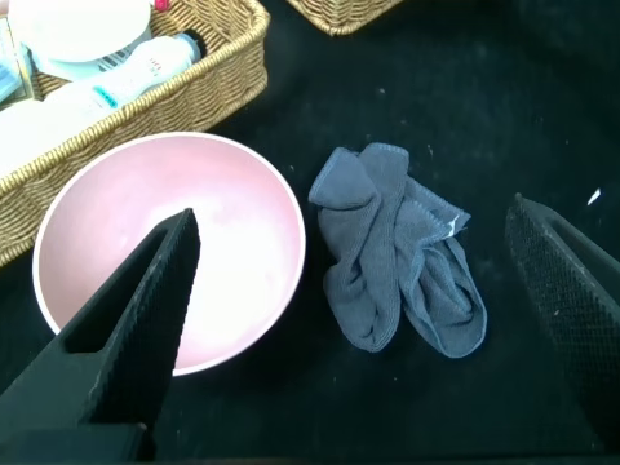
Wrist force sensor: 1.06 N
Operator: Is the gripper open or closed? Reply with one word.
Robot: Open
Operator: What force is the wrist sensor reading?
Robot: The wrist force sensor reads 1.06 N.
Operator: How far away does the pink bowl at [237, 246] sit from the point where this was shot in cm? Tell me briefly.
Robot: About 30 cm from the camera.
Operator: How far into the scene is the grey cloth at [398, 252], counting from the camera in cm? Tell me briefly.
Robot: Roughly 26 cm from the viewpoint.
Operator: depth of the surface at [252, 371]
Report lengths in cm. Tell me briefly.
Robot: 28 cm from the camera.
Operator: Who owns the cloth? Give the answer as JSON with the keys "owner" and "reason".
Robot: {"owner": null, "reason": "The photo can't show who owns the cloth."}
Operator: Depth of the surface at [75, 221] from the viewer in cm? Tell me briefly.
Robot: Roughly 25 cm.
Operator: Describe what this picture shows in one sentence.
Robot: A gripper's two dark fingers are over a black surface with a pink bowl, a crumpled grey-blue cloth and a wicker basket holding some white items.
